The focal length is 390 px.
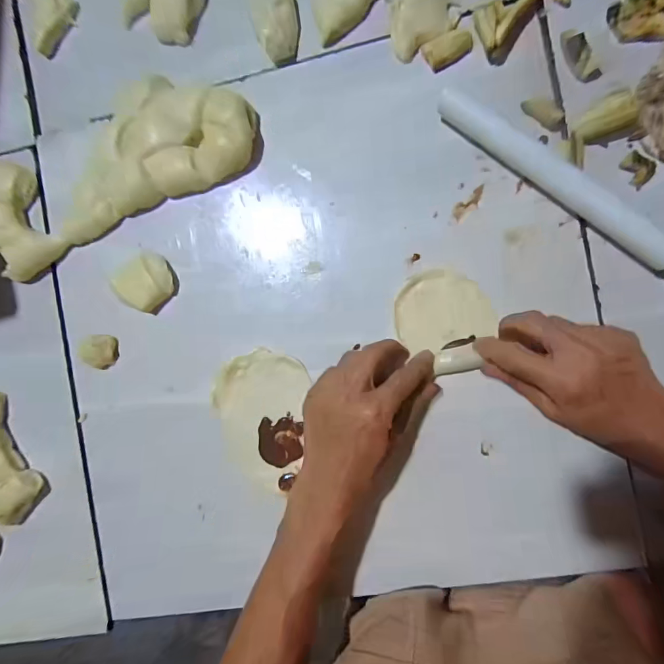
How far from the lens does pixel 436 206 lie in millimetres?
458

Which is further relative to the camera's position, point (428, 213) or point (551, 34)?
point (428, 213)

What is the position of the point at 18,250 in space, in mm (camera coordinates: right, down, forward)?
(-305, -80, 394)

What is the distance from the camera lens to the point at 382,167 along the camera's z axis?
459mm

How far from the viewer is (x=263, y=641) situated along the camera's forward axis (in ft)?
0.924

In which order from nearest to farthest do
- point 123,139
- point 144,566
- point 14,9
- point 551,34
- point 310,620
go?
point 310,620 → point 551,34 → point 123,139 → point 14,9 → point 144,566

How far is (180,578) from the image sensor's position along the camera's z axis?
1.757ft

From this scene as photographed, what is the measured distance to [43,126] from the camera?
0.419 metres

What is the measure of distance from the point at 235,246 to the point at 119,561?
1.354 feet

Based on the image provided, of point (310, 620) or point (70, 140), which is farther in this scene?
point (70, 140)

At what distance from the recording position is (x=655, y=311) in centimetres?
51.2

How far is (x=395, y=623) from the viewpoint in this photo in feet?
0.954

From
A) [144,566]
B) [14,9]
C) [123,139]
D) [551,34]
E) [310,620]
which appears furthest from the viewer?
[144,566]

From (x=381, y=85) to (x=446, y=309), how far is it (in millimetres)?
251

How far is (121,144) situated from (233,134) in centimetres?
11.1

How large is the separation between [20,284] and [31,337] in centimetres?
5.4

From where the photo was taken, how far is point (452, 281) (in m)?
0.347

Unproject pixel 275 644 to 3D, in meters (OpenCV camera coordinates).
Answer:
(-0.040, 0.222, 0.278)

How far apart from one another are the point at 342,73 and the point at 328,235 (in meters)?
0.177

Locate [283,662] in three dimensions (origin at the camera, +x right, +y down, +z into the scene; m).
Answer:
(-0.033, 0.232, 0.275)

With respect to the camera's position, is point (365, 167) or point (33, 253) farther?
point (365, 167)

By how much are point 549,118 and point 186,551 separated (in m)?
0.658

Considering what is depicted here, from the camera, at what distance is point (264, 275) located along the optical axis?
536 millimetres
